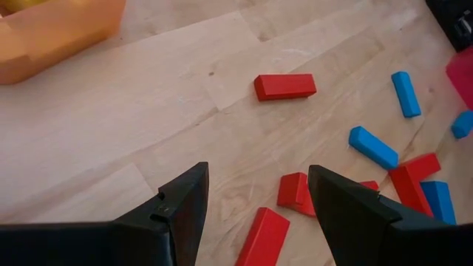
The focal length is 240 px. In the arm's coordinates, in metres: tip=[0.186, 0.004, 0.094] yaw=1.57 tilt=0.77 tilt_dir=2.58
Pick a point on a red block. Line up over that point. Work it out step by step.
Red block: pixel (260, 251)
Spot straight below the gripper: (190, 190)
Offset right in the picture ≈ 0.059 m
Offset up in the picture ≈ -0.051 m
Picture right, in the arm's axes = (cos(yaw), sin(yaw)) = (cos(1.57), sin(1.57)) = (0.001, 1.000)
Picture up, in the arm's axes = (-sin(yaw), cos(yaw)) = (-1.000, 0.001)
Move = offset right * picture right + offset up * picture up = 0.059 * (0.001, 1.000) + (-0.051) * (-1.000, 0.001) = (0.051, 0.059) m
New position = tip + move = (0.186, 0.004) + (0.051, 0.059) = (0.237, 0.063) m
Length of the move = sqrt(0.051^2 + 0.059^2) = 0.078 m
Already lined up (within 0.02 m)? 0.078 >= 0.02, so no
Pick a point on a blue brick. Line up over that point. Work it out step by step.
Blue brick: pixel (436, 189)
Spot straight below the gripper: (190, 190)
Offset right in the picture ≈ 0.328 m
Offset up in the picture ≈ 0.006 m
Picture right, in the arm's axes = (cos(yaw), sin(yaw)) = (cos(1.57), sin(1.57)) = (0.001, 1.000)
Picture up, in the arm's axes = (-sin(yaw), cos(yaw)) = (-1.000, 0.001)
Move = offset right * picture right + offset up * picture up = 0.328 * (0.001, 1.000) + 0.006 * (-1.000, 0.001) = (-0.006, 0.328) m
New position = tip + move = (0.186, 0.004) + (-0.006, 0.328) = (0.180, 0.332) m
Length of the move = sqrt((-0.006)^2 + 0.328^2) = 0.328 m
Already lined up (within 0.02 m)? 0.328 >= 0.02, so no
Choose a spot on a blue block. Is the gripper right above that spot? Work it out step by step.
Blue block: pixel (365, 142)
Spot straight below the gripper: (190, 190)
Offset right in the picture ≈ 0.218 m
Offset up in the picture ≈ 0.063 m
Picture right, in the arm's axes = (cos(yaw), sin(yaw)) = (cos(1.57), sin(1.57)) = (0.001, 1.000)
Picture up, in the arm's axes = (-sin(yaw), cos(yaw)) = (-1.000, 0.001)
Move = offset right * picture right + offset up * picture up = 0.218 * (0.001, 1.000) + 0.063 * (-1.000, 0.001) = (-0.063, 0.218) m
New position = tip + move = (0.186, 0.004) + (-0.063, 0.218) = (0.123, 0.222) m
Length of the move = sqrt((-0.063)^2 + 0.218^2) = 0.227 m
Lined up (within 0.02 m)? 0.227 >= 0.02, so no
